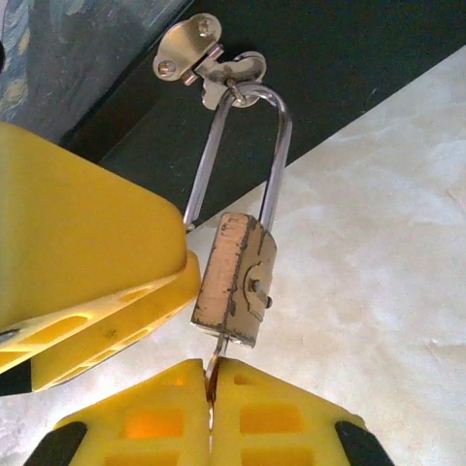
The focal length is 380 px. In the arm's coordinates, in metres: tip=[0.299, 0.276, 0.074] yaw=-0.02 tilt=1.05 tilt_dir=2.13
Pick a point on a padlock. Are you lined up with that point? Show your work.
Padlock: at (234, 300)
Spot straight below the gripper: (207, 381)
Offset right in the picture: about 0.015 m
Offset up in the picture: about 0.016 m
Picture right, in the arm's axes = (cos(yaw), sin(yaw)) = (cos(-0.02), sin(-0.02)) = (1.000, -0.020)
Picture up, in the arm's axes = (-sin(yaw), cos(yaw)) = (0.020, 1.000)
Move = offset right * picture right + offset up * picture up = 0.015 * (1.000, -0.020) + 0.016 * (0.020, 1.000) = (0.015, 0.016) m
New position = tip + move = (0.299, 0.276) + (0.015, 0.016) = (0.314, 0.292) m
Length of the move = sqrt(0.015^2 + 0.016^2) = 0.022 m
Lined up (within 0.02 m)? 0.022 >= 0.02, so no
